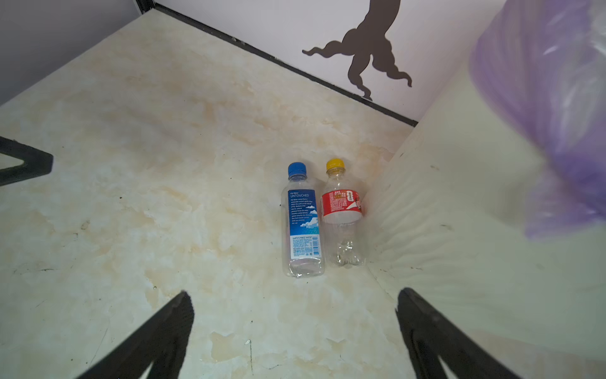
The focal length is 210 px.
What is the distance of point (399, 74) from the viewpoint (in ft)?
1.488

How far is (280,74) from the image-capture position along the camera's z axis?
1.621ft

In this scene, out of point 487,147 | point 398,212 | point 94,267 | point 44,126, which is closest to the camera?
point 487,147

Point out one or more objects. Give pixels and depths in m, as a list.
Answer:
- red label (343, 205): 0.303 m
- cream ribbed bin (459, 213): 0.148 m

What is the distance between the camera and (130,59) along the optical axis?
0.466 metres

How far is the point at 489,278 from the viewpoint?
0.471 ft

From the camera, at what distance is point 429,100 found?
46.5 centimetres

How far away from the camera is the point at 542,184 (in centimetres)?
9.9

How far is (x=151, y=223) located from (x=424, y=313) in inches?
14.29

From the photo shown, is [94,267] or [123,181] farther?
[123,181]

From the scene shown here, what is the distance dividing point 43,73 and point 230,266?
58.6cm

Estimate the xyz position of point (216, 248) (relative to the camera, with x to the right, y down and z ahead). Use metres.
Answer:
(-0.117, 0.096, 0.318)

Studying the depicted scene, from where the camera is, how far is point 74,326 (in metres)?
0.264

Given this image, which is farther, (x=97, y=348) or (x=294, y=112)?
(x=294, y=112)

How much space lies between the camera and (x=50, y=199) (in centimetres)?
32.4

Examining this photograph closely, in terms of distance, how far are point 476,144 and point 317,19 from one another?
1.423 ft

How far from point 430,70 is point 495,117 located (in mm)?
388

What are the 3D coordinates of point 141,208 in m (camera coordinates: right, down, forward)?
(-0.239, 0.042, 0.332)
